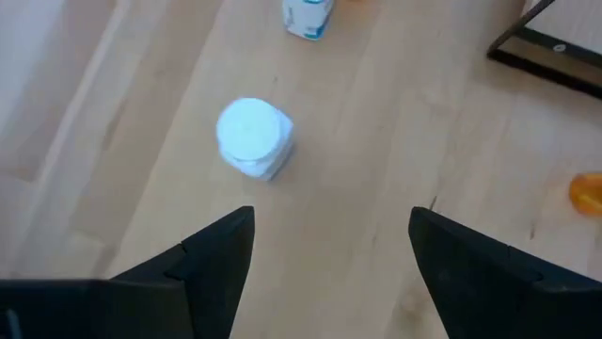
1. If sunlight bounced off a mirror at the white bottle at pixel (306, 24) and landed on the orange bottle at pixel (586, 184), which way in the frame would the reflected light travel, right or left?
(A) left
(B) right
B
2. Sweeping your eyes across this photo in one direction, from which side, right or left, should you start so that the white bottle at pixel (306, 24) is seen before the orange bottle at pixel (586, 184)?
(A) right
(B) left
B
3. I want to add a text label beside the white cap at pixel (249, 121) on its side away from the gripper. Should it go to the right or left of the white cap at pixel (249, 121)?
(A) left
(B) right
A
